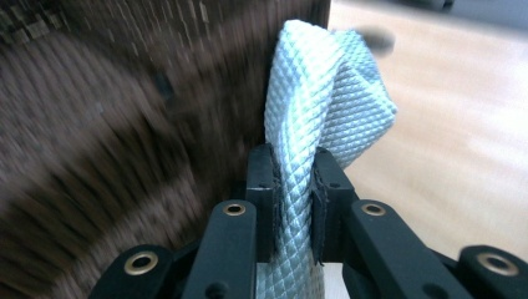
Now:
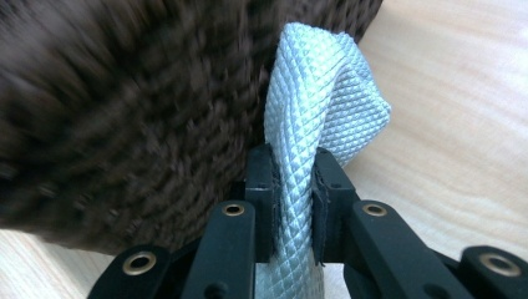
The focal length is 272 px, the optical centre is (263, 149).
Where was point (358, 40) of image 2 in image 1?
hidden
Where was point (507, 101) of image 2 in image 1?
[454, 226]
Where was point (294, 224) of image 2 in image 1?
moved
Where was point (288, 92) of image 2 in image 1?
moved
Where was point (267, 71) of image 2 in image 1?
moved
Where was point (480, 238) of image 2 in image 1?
out of view
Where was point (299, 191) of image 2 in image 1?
moved
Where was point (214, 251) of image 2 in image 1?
on the gripper
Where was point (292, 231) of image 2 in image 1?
moved
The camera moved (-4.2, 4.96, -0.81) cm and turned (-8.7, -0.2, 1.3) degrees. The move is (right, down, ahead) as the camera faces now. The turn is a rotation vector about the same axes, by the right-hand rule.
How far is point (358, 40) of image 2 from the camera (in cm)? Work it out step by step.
Match in image 1: hidden, so can't triangulate
Depth ≈ 20.9 cm
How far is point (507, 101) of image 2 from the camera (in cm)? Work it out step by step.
Match in image 1: (454, 226)
Lens distortion: small
Corrected for the turn = (454, 226) rotated by (8.7, 0.2, -1.3) degrees = (451, 179)
Parallax in y = 179 - 101 = 78 px
Pixels from centre = 179 - 149 = 30 px
Depth = (focal length * move down - pixels from centre * move ahead) / parallax = (272 * 4.96 - 30 * (-0.81)) / 78 = (1349.12 - (-24.3)) / 78 = 1373.42 / 78 = 17.6 cm
